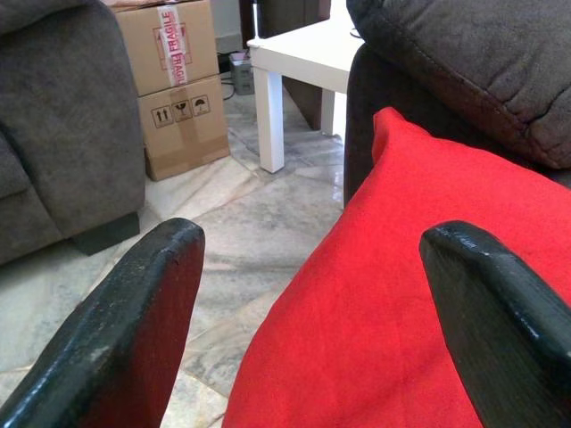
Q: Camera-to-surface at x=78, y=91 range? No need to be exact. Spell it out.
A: sixty-one centimetres
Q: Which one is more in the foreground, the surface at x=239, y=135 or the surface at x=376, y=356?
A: the surface at x=376, y=356
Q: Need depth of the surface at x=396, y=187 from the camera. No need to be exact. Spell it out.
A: twenty-seven centimetres
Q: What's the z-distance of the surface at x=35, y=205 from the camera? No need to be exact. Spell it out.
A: sixty-six centimetres
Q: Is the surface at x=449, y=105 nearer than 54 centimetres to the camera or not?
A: yes
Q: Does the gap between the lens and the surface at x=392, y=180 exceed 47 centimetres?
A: no
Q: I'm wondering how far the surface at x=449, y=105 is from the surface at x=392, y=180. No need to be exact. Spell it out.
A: nine centimetres
